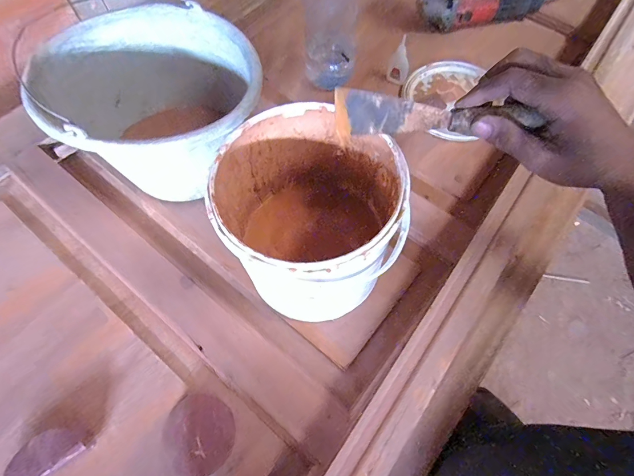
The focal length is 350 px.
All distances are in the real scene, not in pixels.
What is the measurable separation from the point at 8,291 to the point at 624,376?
2.113m

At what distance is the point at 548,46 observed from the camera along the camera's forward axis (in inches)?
27.94

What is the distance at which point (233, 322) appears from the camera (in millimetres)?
448

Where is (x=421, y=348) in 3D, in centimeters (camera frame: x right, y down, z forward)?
(11.1, 11.7, 36.7)

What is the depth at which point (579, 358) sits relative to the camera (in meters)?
1.464

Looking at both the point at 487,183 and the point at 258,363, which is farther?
the point at 487,183

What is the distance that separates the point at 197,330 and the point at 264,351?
0.290ft

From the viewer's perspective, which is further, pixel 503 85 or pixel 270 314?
pixel 270 314

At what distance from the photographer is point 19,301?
18.51 inches

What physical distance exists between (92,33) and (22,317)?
37.2 cm

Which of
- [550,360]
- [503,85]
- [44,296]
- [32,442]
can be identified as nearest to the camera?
[503,85]

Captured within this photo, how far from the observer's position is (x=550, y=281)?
1612 mm

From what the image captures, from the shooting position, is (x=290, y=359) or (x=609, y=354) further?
(x=609, y=354)

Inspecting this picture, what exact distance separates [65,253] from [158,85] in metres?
0.283

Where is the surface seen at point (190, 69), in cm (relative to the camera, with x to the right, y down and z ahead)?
(-20.0, -26.6, 57.6)

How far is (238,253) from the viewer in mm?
293

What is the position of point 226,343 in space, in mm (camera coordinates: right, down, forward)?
(-110, 131, 438)

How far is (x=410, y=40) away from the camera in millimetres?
712

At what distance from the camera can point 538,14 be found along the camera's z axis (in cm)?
68.4

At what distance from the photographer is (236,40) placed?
1.497ft

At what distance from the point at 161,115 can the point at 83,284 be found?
0.279m

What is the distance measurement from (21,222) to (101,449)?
0.345m

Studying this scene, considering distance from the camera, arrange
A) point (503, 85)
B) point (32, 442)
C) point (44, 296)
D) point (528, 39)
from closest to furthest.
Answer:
point (503, 85)
point (32, 442)
point (44, 296)
point (528, 39)
